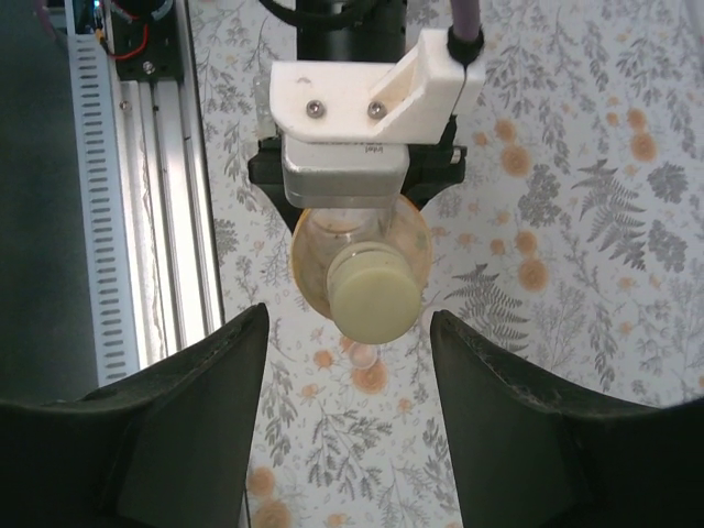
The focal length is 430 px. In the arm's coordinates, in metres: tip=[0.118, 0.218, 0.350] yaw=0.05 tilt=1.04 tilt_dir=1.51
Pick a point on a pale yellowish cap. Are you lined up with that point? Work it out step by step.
Pale yellowish cap: at (372, 288)
Spot straight below the gripper: (349, 317)
Error right in the image: about 0.005 m
Error up in the image: about 0.009 m
Image right, in the arm's axes = (cos(yaw), sin(yaw)) = (cos(0.05), sin(0.05)) = (0.999, 0.050)
Image up, in the arm's axes = (-sin(yaw), cos(yaw)) = (-0.050, 0.999)
Move = error right * image right + error up * image up = 0.005 * (0.999, 0.050) + 0.009 * (-0.050, 0.999) = (0.005, 0.009) m
Goal = tip + move = (0.118, 0.218) + (0.005, 0.009) = (0.123, 0.227) m
Length of the move = sqrt(0.005^2 + 0.009^2) = 0.010 m
Lined up (within 0.02 m)? 0.010 < 0.02, so yes
